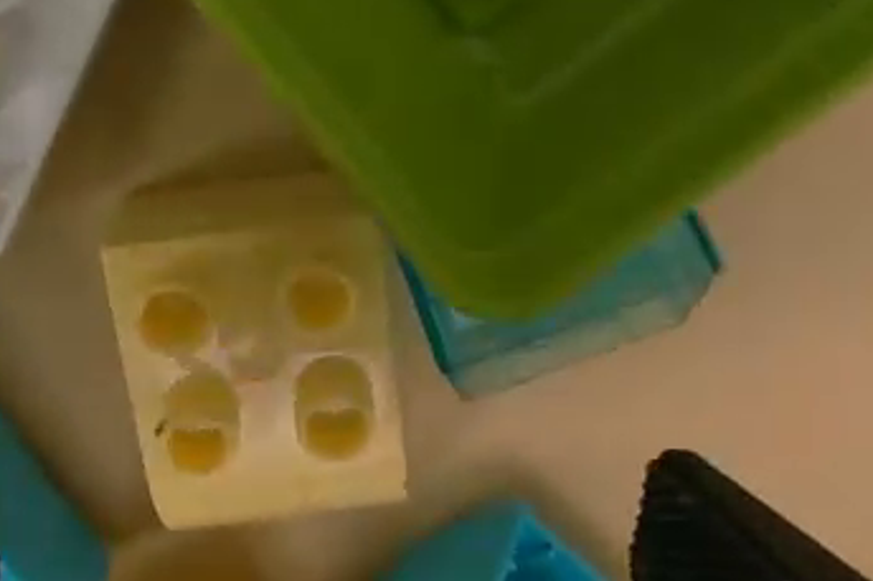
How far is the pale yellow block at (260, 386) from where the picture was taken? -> 12.0cm.
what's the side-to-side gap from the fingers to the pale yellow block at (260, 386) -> Left by 0.7cm.
